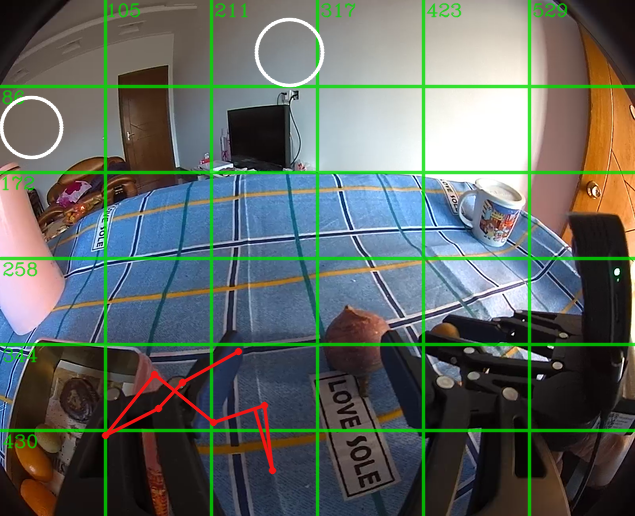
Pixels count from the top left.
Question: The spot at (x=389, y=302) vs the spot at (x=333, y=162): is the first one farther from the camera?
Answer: Nope.

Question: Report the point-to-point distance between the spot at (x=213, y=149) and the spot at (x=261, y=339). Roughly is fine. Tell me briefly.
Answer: Close to 2938 mm.

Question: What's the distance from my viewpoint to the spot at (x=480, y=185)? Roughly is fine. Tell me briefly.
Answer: Maybe 307 mm.

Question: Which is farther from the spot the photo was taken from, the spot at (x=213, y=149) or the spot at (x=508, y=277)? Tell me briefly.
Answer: The spot at (x=213, y=149).

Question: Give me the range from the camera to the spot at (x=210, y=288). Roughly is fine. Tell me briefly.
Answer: Around 236 mm.

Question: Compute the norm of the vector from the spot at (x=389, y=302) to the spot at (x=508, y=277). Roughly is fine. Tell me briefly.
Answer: Approximately 210 mm.

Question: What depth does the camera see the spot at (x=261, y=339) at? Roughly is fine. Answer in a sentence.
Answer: I'd estimate 189 mm.

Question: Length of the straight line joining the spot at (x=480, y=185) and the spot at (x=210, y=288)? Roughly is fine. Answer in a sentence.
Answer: It's about 417 mm.

